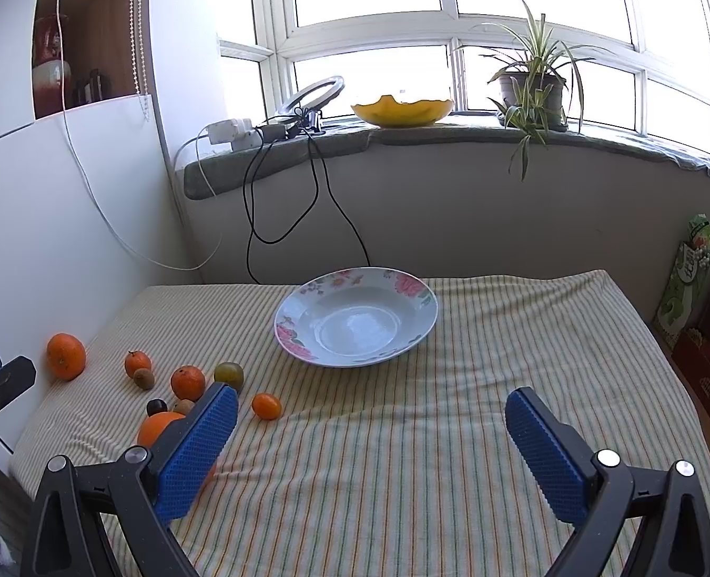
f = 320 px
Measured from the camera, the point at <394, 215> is 22.7 in away.
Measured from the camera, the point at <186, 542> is 6.3 in away.
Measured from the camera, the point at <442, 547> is 6.0 in away.
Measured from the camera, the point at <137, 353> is 13.0 in away.
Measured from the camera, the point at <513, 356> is 11.3 in away.
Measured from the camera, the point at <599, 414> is 8.0 in away.
